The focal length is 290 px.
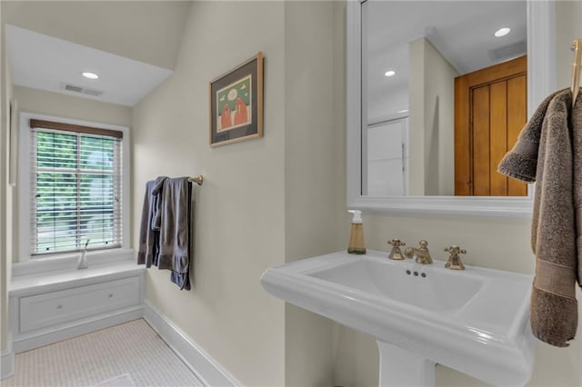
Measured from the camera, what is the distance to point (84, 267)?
274cm

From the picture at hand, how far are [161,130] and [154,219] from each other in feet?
2.56

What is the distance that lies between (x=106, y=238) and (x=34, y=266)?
62 centimetres

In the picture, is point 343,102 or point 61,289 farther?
point 61,289

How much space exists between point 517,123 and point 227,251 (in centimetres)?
144

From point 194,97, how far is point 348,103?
1125mm

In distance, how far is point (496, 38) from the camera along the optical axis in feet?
3.45

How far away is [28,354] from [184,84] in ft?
7.56

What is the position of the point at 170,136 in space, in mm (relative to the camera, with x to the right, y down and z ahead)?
(-956, -451, 2326)

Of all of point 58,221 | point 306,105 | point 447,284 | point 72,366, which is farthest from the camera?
point 58,221

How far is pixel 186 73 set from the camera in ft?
6.91

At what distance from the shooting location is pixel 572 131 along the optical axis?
0.61m

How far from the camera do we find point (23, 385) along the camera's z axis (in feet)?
5.99

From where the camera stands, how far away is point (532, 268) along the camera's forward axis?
3.23 ft

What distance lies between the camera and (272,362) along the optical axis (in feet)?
4.57

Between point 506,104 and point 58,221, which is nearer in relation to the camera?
point 506,104

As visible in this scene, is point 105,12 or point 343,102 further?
point 105,12

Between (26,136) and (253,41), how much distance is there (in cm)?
239

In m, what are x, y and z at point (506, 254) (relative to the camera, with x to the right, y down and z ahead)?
(0.76, 0.22, 1.03)

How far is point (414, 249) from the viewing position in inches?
45.5

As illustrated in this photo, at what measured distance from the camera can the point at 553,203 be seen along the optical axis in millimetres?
596

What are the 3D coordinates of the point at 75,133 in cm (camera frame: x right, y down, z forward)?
(-210, -58, 285)

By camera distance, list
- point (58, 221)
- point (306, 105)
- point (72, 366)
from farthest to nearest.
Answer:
point (58, 221), point (72, 366), point (306, 105)
